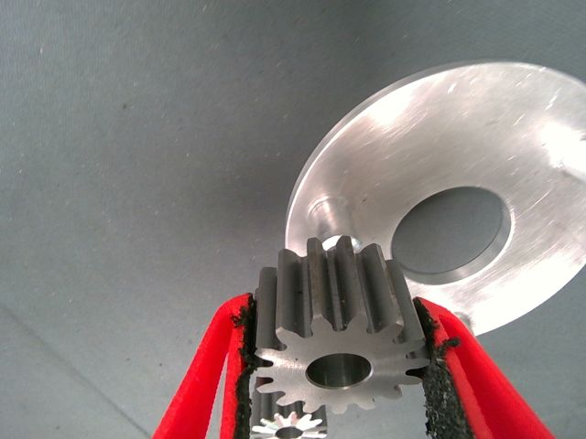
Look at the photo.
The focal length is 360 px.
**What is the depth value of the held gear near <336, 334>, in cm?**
7.5 centimeters.

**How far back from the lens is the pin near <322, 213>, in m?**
0.133 meters.

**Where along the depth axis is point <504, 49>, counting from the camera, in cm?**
11.5 centimeters.

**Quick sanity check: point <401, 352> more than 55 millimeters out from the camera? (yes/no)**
Yes.

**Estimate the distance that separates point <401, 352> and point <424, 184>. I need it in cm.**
7.4 centimeters.

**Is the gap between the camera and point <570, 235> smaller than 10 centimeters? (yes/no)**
No.

